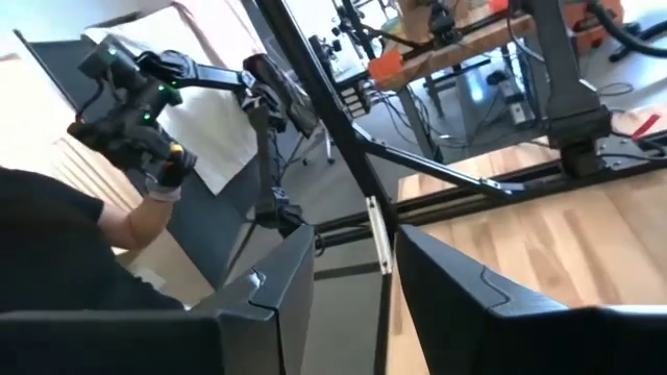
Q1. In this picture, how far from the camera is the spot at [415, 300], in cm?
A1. That's 9.2 centimetres.

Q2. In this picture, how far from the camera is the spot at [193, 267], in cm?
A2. That's 282.2 centimetres.

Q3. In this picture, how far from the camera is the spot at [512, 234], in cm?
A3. That's 59.1 centimetres.

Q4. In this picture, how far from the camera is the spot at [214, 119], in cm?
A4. That's 336.0 centimetres.

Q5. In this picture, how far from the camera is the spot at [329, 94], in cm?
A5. That's 59.1 centimetres.

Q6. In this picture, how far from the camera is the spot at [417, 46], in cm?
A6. That's 178.5 centimetres.

